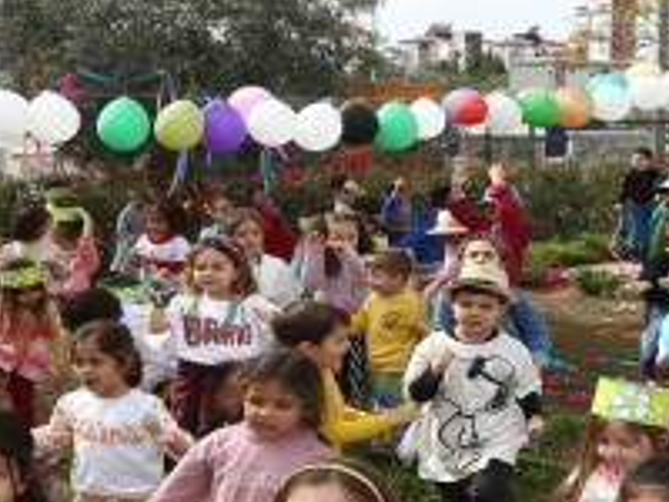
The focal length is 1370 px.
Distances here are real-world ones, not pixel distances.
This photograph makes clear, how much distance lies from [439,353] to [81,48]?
1632 cm

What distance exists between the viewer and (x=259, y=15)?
21119mm

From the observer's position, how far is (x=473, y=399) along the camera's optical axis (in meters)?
5.88

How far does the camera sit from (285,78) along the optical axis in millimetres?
21616

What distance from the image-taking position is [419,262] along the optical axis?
11392mm

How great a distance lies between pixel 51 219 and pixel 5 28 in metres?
13.1

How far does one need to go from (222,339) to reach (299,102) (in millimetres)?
15340

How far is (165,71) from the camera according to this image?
19772 mm

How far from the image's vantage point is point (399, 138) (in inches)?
560

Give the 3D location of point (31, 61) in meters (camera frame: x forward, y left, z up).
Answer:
(21.80, 4.71, 2.93)

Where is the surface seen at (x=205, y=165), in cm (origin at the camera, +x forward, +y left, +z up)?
(2013, 186, 122)

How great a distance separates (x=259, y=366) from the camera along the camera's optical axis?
174 inches

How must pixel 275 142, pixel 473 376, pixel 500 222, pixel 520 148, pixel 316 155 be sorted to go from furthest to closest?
pixel 520 148
pixel 316 155
pixel 275 142
pixel 500 222
pixel 473 376

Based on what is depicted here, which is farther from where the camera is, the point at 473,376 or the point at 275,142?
the point at 275,142

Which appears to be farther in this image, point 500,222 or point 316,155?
point 316,155

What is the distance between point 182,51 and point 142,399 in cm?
1645

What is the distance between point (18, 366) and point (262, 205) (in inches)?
137

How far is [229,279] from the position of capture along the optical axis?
6.60m

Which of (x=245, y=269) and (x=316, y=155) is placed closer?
(x=245, y=269)

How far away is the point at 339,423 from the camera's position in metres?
5.10

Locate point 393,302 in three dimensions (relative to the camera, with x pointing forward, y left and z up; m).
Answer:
(7.21, -0.31, -0.27)

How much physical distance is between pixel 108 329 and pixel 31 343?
2513 millimetres

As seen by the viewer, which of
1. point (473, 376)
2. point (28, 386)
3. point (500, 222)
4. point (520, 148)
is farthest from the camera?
point (520, 148)
